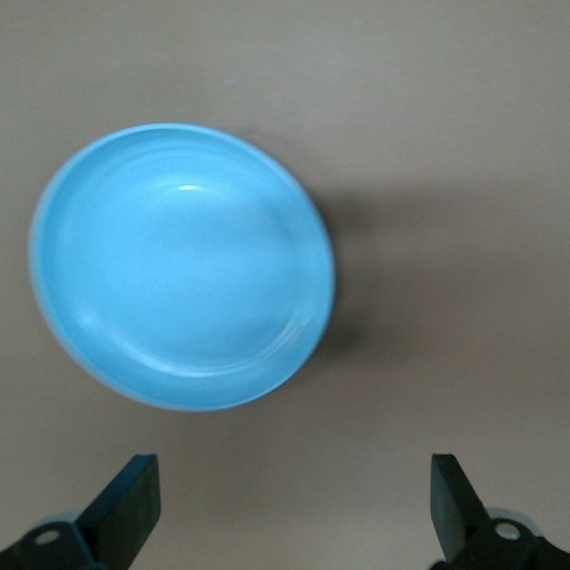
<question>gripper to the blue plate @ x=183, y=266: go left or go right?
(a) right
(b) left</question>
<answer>(b) left</answer>
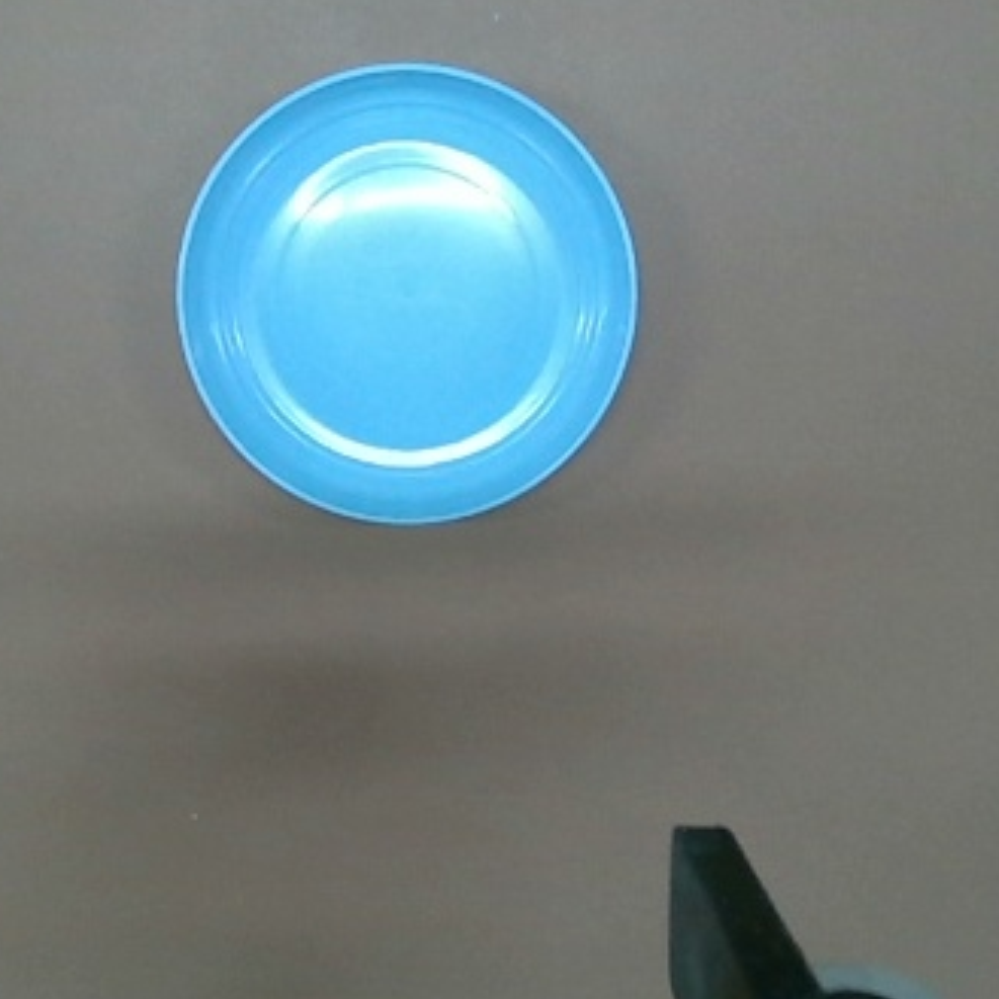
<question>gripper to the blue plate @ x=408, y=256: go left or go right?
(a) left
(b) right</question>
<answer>(b) right</answer>
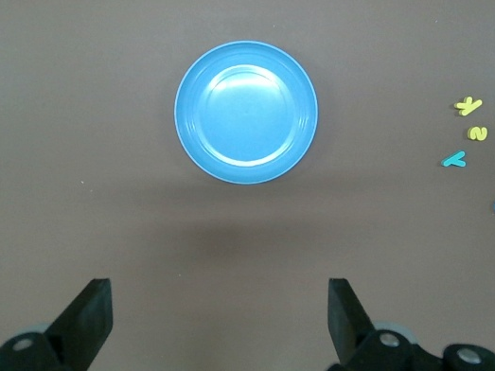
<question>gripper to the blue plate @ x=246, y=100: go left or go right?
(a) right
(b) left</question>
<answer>(a) right</answer>
